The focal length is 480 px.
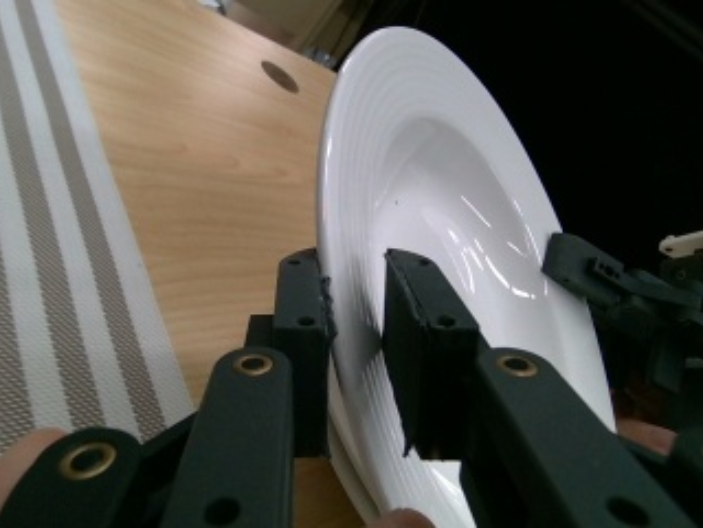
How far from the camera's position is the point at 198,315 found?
225 mm

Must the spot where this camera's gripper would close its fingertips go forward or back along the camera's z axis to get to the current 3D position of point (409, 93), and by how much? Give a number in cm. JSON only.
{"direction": "forward", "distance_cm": 7.2}

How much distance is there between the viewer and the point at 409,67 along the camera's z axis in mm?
186

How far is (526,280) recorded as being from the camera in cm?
24.3

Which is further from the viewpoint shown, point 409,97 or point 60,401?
point 409,97

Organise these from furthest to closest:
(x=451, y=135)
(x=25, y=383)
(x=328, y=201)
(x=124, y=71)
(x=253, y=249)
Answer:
(x=124, y=71)
(x=253, y=249)
(x=451, y=135)
(x=25, y=383)
(x=328, y=201)

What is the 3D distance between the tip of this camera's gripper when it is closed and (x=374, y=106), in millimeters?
77

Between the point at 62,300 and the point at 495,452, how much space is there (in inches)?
6.92

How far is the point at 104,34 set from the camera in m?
0.321

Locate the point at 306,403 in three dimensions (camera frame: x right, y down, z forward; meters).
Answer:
(-0.007, 0.023, 0.077)

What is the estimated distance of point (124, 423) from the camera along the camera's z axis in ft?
0.555

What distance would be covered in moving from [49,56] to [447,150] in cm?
23.8

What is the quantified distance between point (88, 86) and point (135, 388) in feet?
0.643

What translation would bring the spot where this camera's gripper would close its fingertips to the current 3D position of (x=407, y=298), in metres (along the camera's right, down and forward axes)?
(0.009, 0.000, -0.024)

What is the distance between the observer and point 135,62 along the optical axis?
0.325 m

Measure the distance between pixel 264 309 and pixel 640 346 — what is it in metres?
0.206

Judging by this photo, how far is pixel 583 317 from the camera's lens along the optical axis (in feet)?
0.843

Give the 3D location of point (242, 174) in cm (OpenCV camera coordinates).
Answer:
(-7.7, -6.3, 33.2)

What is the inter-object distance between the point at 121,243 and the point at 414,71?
152mm

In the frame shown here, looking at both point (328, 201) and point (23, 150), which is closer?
point (328, 201)

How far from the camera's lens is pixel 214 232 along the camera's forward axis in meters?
0.271

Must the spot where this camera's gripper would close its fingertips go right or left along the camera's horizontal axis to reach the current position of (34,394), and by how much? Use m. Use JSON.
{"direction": "left", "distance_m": 0.109}

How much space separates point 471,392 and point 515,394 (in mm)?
10

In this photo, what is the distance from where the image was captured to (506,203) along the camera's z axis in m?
0.235

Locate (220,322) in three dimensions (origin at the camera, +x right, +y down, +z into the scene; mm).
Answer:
(-65, 29, 232)

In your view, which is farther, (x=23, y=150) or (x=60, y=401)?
(x=23, y=150)

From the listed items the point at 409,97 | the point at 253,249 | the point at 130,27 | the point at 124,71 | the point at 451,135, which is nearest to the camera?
the point at 409,97
